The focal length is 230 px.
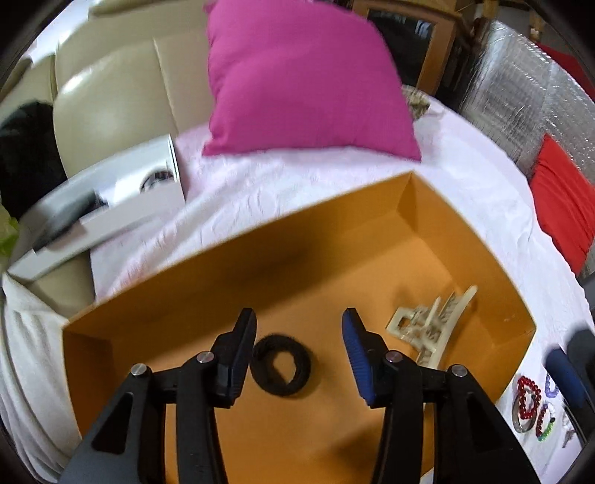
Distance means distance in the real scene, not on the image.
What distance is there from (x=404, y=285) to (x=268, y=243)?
0.129m

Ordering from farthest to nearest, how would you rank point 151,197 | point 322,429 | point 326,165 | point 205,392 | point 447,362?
point 326,165, point 151,197, point 447,362, point 322,429, point 205,392

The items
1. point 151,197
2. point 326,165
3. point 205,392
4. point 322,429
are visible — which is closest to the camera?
point 205,392

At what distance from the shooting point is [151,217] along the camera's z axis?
0.238m

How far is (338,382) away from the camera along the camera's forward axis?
0.152 metres

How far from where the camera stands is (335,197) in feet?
0.570

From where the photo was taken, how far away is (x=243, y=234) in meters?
0.156

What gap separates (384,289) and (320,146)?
0.241 metres

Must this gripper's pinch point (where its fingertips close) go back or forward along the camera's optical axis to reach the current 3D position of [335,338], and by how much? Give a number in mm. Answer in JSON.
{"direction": "forward", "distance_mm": 40}

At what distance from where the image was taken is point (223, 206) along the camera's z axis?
0.801 ft

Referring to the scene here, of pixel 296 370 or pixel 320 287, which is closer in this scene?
pixel 296 370

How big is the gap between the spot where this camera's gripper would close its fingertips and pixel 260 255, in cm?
7.0

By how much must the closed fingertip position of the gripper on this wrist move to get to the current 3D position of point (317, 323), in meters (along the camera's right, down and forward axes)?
(0.016, 0.020, 0.047)

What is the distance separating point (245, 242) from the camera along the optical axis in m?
0.164

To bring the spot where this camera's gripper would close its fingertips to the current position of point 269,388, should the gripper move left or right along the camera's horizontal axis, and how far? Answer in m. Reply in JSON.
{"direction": "left", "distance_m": 0.019}

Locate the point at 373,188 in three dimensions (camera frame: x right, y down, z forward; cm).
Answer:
(6.9, -5.9, 18.9)

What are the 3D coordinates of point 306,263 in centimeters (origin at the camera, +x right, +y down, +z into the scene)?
(0.9, 0.8, 20.6)

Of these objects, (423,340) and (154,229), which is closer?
(423,340)

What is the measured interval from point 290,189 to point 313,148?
104 millimetres

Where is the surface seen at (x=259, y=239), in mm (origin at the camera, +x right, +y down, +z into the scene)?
(-28, -12, 168)

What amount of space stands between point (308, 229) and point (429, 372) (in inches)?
5.73

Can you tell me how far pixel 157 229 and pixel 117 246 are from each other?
0.070m

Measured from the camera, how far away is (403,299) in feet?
0.613

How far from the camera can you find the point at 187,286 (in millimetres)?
167

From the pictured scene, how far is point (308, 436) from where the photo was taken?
13.0 cm

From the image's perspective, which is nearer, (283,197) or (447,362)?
(447,362)

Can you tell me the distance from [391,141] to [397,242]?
228 mm
